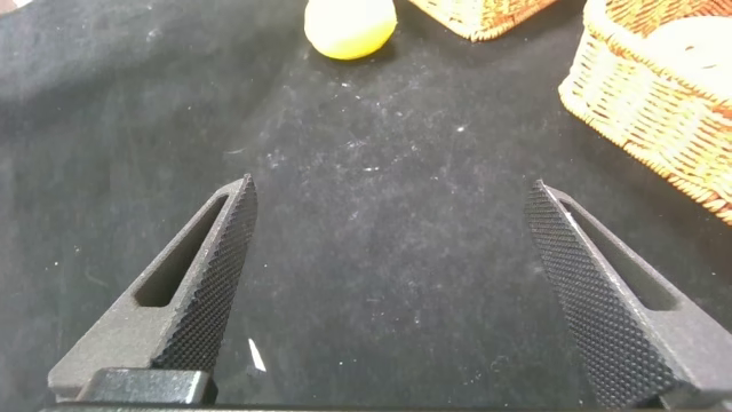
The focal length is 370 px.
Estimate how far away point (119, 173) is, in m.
0.337
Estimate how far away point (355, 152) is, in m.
0.294
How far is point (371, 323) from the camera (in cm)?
22.4
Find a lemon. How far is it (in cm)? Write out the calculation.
Location: (349, 24)
Opposite edges: (304, 29), (394, 29)
Apparent size = 394 - 304 = 90 px
Physical size ~ 8.1 cm
Depth = focal length * physical size / apparent size = 370 * 8.1 / 90 = 33.3 cm
